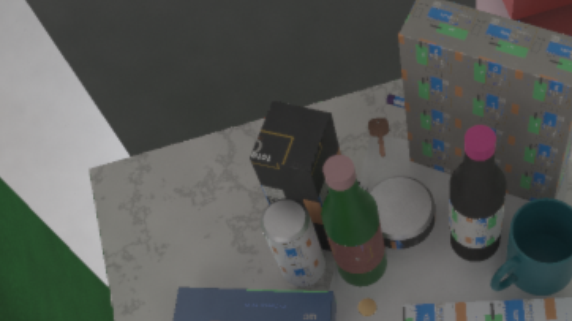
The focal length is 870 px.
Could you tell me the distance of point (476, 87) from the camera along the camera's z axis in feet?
2.910

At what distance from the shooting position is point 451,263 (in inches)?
39.85

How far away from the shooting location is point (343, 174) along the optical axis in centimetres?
83.1

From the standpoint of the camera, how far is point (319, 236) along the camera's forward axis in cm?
101.7

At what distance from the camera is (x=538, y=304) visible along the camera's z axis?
0.956 meters

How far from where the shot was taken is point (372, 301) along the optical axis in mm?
1004

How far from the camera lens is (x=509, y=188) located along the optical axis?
3.383ft

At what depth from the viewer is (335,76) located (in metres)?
1.453

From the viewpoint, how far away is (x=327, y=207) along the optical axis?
0.892m
